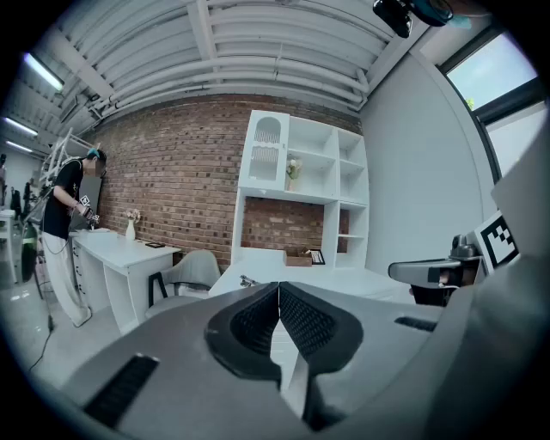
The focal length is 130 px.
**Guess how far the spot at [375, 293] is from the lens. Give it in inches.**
approx. 18.3 in

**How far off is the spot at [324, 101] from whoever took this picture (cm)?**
approx. 126.9 cm

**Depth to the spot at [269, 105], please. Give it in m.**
approx. 1.200 m

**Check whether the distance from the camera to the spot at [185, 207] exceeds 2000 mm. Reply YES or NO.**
NO

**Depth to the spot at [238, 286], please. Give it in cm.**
approx. 51.8 cm

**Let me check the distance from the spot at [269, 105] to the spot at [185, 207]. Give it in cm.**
approx. 142.1 cm

